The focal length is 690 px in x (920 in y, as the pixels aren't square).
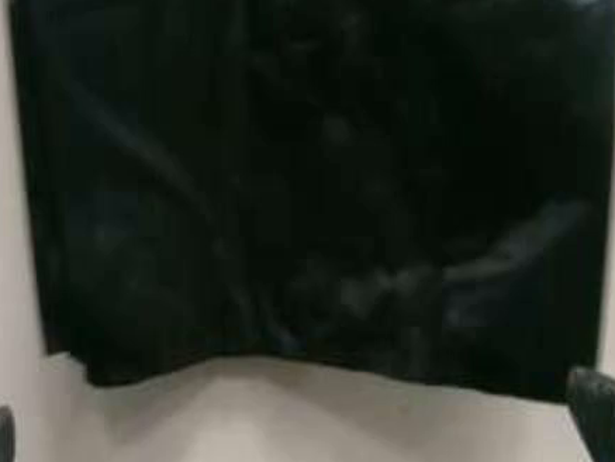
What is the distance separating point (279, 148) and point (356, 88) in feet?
0.163

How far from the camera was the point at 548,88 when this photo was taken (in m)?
0.326

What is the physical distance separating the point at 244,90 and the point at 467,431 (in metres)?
0.213

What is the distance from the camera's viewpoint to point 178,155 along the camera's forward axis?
1.256ft

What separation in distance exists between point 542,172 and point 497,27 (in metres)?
0.054

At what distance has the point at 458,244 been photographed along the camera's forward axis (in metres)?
0.351

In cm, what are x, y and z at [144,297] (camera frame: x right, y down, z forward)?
(-9.7, 3.0, 39.5)

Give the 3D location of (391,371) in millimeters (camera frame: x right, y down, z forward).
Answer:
(46, 59, 381)

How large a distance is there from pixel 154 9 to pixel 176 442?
0.732ft

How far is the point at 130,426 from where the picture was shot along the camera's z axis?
1.540ft

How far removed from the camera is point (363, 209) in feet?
1.215

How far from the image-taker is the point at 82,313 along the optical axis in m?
0.389

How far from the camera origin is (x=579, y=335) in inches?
13.15

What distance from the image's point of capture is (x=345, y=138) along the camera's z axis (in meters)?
0.367

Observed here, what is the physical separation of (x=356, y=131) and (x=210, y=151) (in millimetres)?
83

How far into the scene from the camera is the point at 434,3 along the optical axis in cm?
33.8

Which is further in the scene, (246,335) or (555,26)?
(246,335)

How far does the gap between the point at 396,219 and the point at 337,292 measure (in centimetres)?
4.8

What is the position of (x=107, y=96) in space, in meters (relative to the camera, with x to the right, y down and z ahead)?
(-0.109, -0.054, 0.369)
